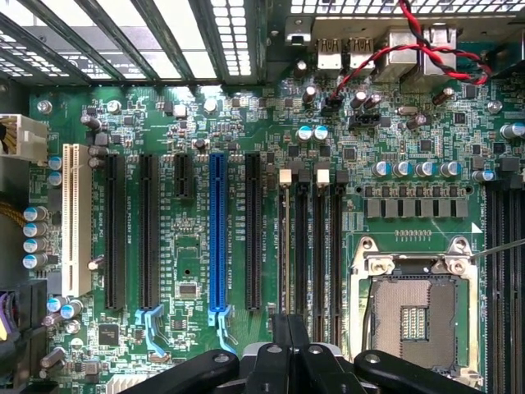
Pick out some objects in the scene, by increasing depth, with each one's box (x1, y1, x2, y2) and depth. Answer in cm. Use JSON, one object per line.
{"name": "white PCI slot", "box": [62, 144, 92, 297], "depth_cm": 18.0}
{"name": "cylindrical capacitor", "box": [431, 87, 455, 106], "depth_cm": 18.3}
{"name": "cylindrical capacitor", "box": [363, 94, 382, 110], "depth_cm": 18.3}
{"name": "cylindrical capacitor", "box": [349, 91, 367, 109], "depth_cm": 18.4}
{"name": "cylindrical capacitor", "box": [406, 114, 427, 130], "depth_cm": 18.4}
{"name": "cylindrical capacitor", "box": [23, 222, 48, 238], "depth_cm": 18.6}
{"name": "cylindrical capacitor", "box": [23, 237, 48, 254], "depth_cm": 18.6}
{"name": "cylindrical capacitor", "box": [472, 170, 495, 183], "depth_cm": 18.6}
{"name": "cylindrical capacitor", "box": [296, 126, 313, 142], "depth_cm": 18.7}
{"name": "cylindrical capacitor", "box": [23, 206, 48, 222], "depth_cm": 18.7}
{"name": "cylindrical capacitor", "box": [440, 161, 461, 177], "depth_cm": 18.7}
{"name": "cylindrical capacitor", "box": [500, 122, 525, 140], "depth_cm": 18.7}
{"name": "cylindrical capacitor", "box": [392, 161, 412, 177], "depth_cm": 18.7}
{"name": "cylindrical capacitor", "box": [372, 161, 390, 177], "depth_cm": 18.7}
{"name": "cylindrical capacitor", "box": [60, 300, 83, 319], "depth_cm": 18.8}
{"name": "cylindrical capacitor", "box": [414, 162, 434, 177], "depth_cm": 18.8}
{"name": "black PCIe slot", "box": [245, 153, 262, 310], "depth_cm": 18.8}
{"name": "black PCIe slot", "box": [103, 155, 126, 310], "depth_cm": 18.9}
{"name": "cylindrical capacitor", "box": [40, 347, 66, 369], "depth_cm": 18.9}
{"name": "black PCIe slot", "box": [139, 154, 159, 310], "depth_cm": 19.0}

